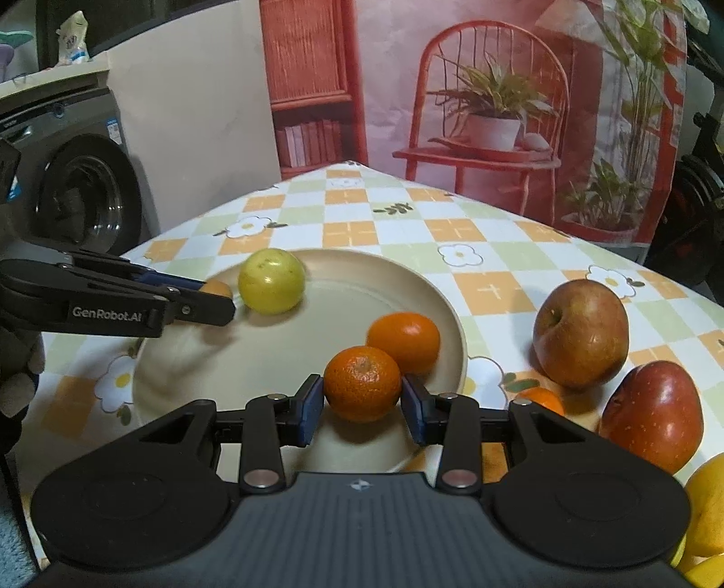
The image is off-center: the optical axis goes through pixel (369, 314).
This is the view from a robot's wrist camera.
Tell me the coordinates of the lemon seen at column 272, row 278 in the camera's frame of reference, where the axes are x forward, y right, z up, in inches. (8.5, -2.2, 0.5)
Where in 3D space is the tangerine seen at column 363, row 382, relative to the camera? Use the camera axes x forward, y right, z up and give the answer in inches. (5.2, 0.0, -1.3)
